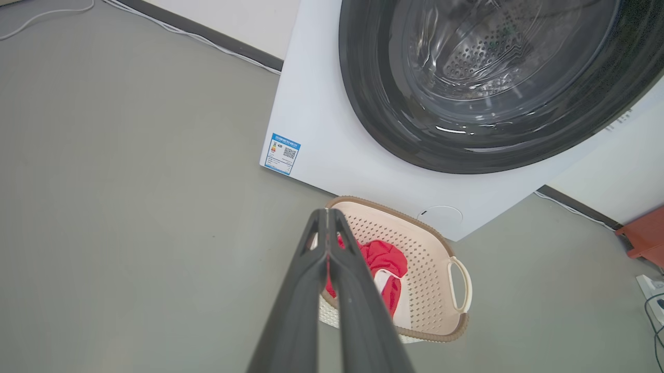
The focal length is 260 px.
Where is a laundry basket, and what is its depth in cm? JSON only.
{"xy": [439, 319], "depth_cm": 50.5}
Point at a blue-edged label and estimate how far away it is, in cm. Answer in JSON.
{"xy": [284, 148], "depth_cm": 66.4}
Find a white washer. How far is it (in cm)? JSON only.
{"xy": [321, 149], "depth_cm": 64.1}
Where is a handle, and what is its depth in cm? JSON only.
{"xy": [455, 260], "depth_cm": 54.6}
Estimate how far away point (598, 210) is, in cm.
146.1
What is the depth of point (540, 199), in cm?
133.2
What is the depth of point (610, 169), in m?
1.232
